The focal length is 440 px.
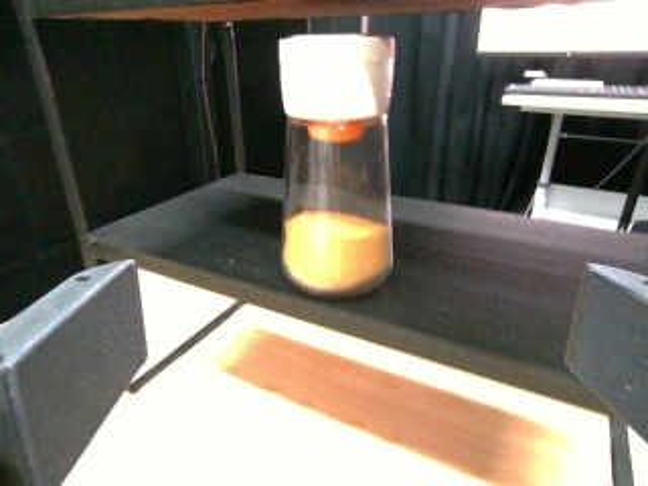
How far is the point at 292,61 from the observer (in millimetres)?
241

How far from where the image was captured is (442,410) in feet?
1.271

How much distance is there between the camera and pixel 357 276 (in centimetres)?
28.9

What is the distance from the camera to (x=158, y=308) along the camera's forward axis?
52.9 centimetres

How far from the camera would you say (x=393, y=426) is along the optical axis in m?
0.372

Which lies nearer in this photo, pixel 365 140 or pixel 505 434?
pixel 365 140

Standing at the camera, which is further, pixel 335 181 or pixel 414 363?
pixel 414 363

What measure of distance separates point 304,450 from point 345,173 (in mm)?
226

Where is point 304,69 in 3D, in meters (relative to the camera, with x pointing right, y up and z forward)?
(-0.010, 0.094, 0.238)

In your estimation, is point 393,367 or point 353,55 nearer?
point 353,55

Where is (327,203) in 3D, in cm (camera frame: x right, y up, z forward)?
(0.2, 2.4, 27.2)

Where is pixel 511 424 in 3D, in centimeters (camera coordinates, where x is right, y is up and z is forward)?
(15.8, -15.3, 37.4)

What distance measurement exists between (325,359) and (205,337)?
0.446 feet

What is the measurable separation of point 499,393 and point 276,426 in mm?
204

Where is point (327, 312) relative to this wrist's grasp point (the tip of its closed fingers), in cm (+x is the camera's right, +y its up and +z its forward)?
(-0.5, -3.9, 17.6)

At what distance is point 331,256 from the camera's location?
11.07 inches

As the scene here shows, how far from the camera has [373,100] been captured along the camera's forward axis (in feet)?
0.811

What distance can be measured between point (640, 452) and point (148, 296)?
52.3 cm

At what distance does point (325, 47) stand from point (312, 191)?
0.272 ft

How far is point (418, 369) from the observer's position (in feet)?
1.427

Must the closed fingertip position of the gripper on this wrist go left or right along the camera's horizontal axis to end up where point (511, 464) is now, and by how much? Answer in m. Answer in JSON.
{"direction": "right", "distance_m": 0.137}

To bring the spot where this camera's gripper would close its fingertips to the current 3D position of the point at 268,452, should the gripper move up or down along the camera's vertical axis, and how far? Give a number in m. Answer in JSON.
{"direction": "down", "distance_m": 0.160}

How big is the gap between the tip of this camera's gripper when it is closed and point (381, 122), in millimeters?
176

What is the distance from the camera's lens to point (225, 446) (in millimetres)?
353

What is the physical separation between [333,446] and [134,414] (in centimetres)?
17.7
